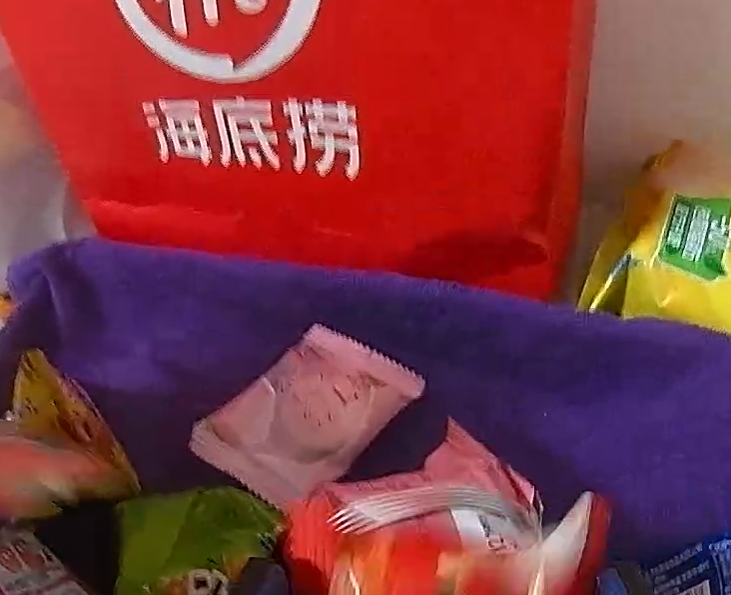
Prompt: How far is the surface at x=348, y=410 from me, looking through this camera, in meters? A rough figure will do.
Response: about 0.21 meters

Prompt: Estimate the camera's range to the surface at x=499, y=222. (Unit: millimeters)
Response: about 200 millimeters

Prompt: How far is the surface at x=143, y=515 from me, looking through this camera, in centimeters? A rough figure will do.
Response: about 15 centimeters

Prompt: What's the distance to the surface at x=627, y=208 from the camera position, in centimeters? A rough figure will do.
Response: about 24 centimeters

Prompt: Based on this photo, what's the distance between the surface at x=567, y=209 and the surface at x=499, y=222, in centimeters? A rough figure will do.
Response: about 4 centimeters

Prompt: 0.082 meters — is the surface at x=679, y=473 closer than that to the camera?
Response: no

